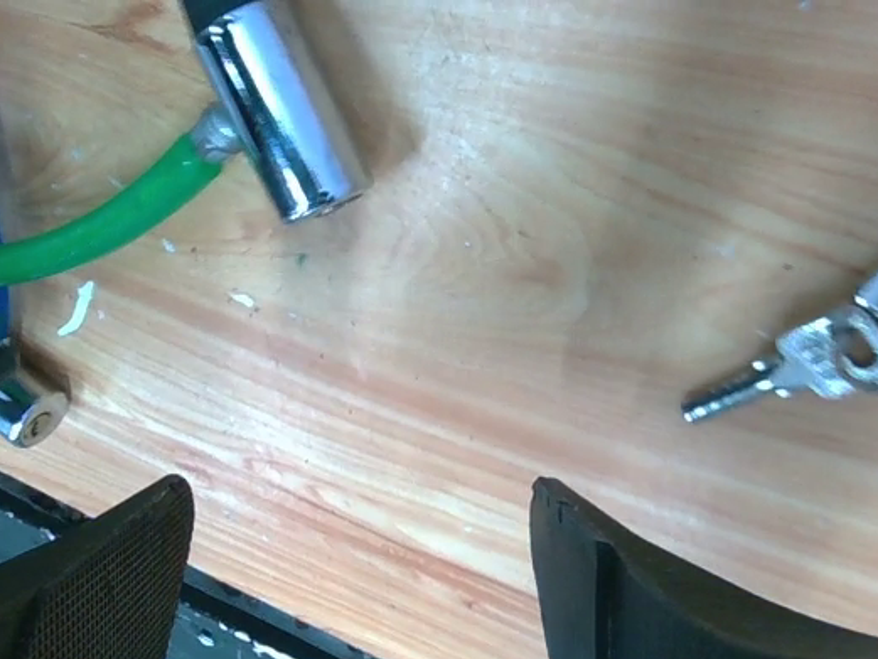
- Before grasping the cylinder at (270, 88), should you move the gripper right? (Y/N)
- N.
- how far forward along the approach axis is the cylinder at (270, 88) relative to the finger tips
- 0.054 metres from the fingertips.
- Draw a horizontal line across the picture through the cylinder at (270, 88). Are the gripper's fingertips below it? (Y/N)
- Y.
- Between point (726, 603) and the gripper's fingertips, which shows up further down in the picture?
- Point (726, 603) is further down in the picture.
